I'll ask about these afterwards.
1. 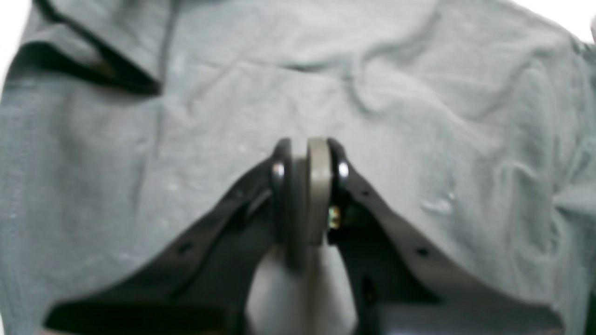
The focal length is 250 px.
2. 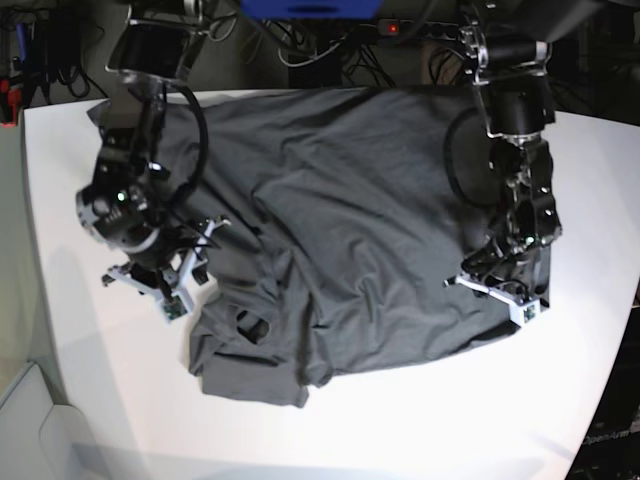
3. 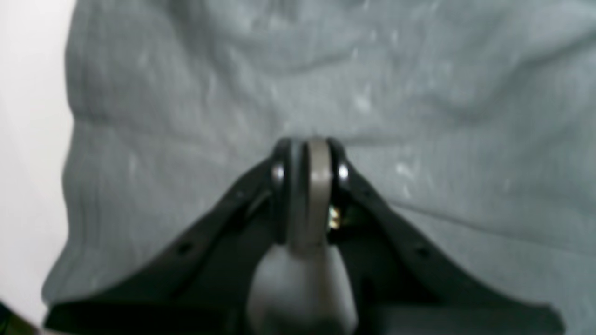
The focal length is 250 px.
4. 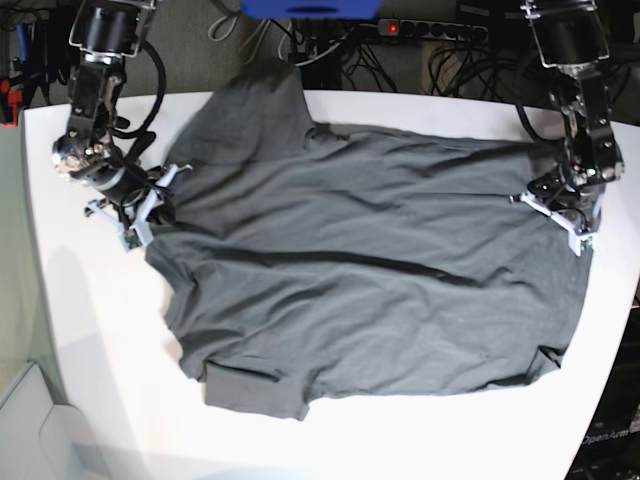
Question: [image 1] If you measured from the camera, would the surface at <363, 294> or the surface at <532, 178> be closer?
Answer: the surface at <363, 294>

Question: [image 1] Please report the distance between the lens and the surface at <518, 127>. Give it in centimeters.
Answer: 17.4 cm

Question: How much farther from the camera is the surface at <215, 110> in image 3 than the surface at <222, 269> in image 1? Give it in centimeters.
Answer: 4.9 cm

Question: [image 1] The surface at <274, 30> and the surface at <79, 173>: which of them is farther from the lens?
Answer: the surface at <274, 30>

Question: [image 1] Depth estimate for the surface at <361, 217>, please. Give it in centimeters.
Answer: 8.0 cm

